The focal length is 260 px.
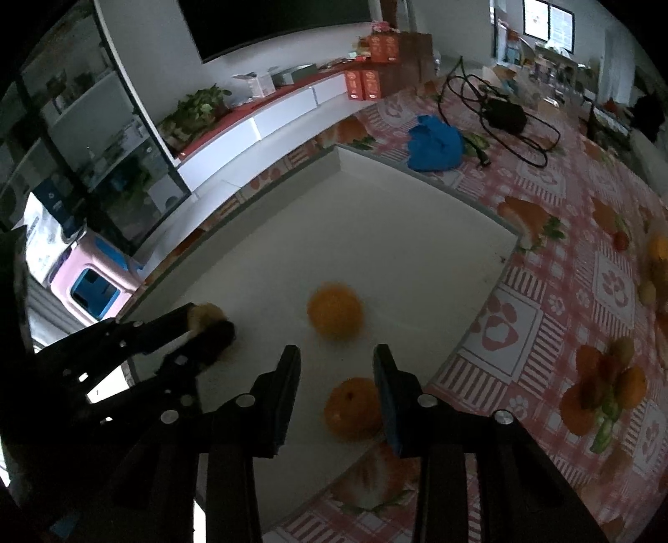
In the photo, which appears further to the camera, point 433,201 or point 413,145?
point 413,145

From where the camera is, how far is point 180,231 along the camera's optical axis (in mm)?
1152

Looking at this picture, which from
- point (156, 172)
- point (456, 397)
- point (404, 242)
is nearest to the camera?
point (456, 397)

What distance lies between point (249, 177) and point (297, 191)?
1208 millimetres

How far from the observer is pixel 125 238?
101.5 centimetres

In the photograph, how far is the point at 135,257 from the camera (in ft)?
3.62

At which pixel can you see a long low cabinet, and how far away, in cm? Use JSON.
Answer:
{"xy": [259, 121], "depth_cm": 129.7}

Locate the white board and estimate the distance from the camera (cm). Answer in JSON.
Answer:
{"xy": [397, 233], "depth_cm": 20.9}

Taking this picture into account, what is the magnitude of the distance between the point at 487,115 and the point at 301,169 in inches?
12.54

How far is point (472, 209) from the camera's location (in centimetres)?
18.0

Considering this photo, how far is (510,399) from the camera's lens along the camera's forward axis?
12.9cm

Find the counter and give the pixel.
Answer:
(585,217)

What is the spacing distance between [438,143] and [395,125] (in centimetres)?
9.1

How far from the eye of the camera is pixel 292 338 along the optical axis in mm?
175

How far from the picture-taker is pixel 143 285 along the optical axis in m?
0.20

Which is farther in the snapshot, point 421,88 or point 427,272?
point 421,88

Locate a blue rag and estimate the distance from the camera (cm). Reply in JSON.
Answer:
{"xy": [434, 144], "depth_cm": 26.3}

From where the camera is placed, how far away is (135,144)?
2.737ft

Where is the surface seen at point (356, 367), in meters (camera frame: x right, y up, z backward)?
(0.013, -0.052, -0.159)

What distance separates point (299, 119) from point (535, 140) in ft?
5.54

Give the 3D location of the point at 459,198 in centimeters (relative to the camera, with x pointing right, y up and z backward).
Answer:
(10.1, 7.1, -18.5)

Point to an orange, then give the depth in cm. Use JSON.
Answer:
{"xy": [353, 411], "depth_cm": 11.8}
